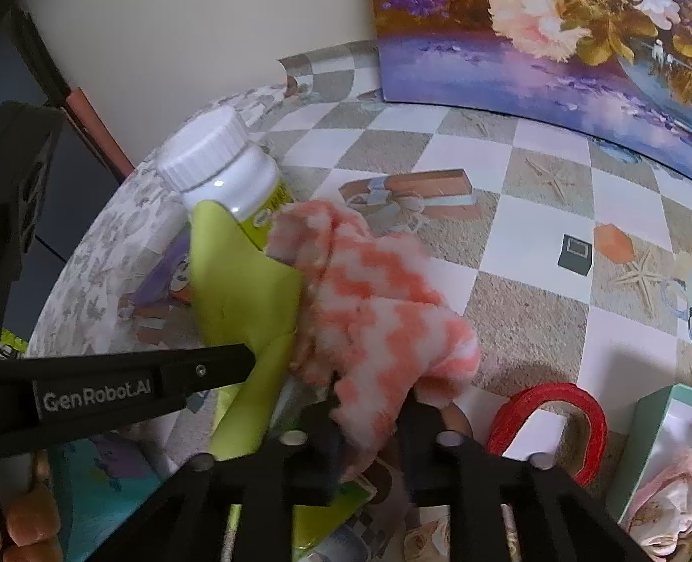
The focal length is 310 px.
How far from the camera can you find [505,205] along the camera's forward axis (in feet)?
0.563

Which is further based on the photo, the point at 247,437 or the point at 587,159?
the point at 587,159

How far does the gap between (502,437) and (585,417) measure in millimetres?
40

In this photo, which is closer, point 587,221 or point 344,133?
point 587,221

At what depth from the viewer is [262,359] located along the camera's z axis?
136mm

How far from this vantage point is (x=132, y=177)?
455 millimetres

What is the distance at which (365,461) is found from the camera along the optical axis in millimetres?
89

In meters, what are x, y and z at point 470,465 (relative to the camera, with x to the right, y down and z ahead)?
(0.030, 0.045, 0.060)

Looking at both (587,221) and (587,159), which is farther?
(587,159)

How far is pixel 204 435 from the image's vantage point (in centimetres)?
15.1

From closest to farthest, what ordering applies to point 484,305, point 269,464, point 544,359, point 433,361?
point 269,464
point 433,361
point 544,359
point 484,305

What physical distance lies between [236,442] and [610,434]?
6.59 inches

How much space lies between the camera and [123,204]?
394 millimetres

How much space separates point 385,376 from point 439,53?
281 millimetres

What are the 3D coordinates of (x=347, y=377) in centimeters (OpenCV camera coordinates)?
(0.0, 3.1, 9.4)

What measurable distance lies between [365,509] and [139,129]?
1.237m

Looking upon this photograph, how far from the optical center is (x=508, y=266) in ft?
0.494

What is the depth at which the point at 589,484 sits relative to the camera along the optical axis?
3.15 inches

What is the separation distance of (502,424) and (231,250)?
0.467 feet

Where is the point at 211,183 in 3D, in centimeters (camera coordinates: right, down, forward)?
(-6.1, -4.5, 12.6)

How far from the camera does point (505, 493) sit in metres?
0.056

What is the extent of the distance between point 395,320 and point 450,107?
0.826 ft

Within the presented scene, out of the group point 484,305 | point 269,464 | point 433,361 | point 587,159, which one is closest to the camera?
point 269,464
